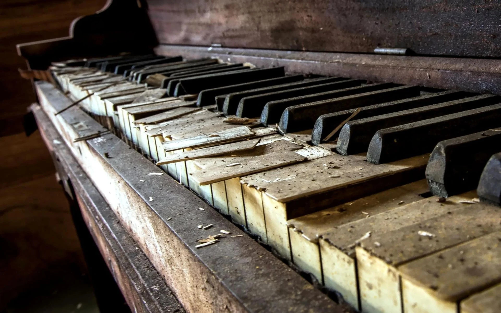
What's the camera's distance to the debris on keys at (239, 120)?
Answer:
336 mm
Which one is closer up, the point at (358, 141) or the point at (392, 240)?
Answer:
The point at (392, 240)
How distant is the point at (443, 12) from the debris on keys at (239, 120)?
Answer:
97 mm
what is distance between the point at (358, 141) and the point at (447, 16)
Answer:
75 mm
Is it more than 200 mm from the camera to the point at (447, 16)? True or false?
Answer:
True
